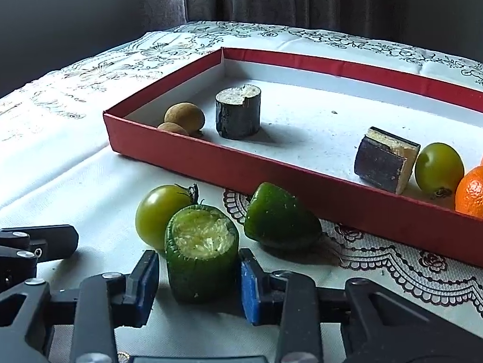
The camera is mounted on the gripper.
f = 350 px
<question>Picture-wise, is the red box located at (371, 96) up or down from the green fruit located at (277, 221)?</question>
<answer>up</answer>
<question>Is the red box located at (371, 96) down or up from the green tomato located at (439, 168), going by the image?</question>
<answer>up</answer>
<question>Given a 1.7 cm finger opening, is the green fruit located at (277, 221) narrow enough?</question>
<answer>no</answer>
